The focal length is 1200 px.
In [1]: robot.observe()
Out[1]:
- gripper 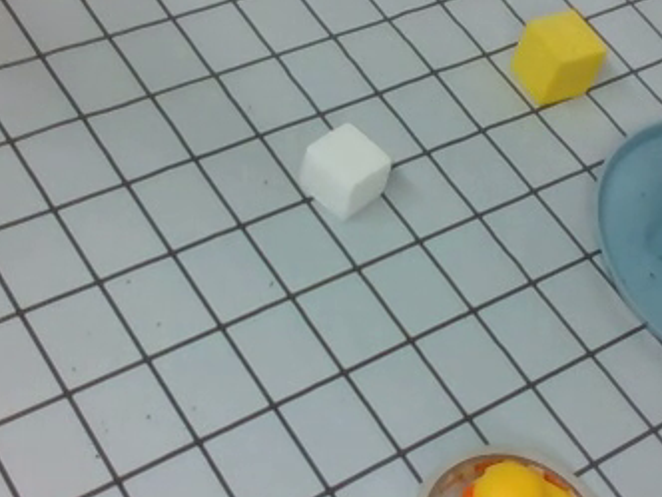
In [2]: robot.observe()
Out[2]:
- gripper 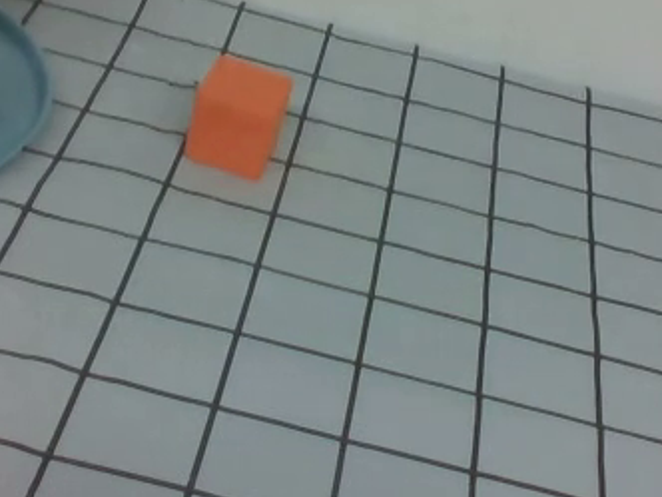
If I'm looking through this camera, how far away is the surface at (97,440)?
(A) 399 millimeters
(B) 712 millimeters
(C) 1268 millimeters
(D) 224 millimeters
(A) 399 millimeters
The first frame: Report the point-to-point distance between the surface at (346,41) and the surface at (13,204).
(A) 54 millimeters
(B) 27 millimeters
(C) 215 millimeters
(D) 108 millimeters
(C) 215 millimeters
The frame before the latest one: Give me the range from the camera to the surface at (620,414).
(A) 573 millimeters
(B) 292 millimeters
(A) 573 millimeters
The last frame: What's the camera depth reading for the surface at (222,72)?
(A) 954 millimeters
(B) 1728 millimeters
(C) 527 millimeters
(C) 527 millimeters
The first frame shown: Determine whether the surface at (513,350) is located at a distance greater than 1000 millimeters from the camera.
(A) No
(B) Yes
(A) No
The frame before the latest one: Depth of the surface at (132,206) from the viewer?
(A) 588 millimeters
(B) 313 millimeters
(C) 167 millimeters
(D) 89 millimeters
(A) 588 millimeters
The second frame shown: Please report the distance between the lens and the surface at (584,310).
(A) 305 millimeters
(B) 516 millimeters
(B) 516 millimeters
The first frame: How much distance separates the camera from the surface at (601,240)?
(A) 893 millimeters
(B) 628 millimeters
(B) 628 millimeters
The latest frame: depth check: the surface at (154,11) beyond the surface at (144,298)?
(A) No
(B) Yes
(B) Yes
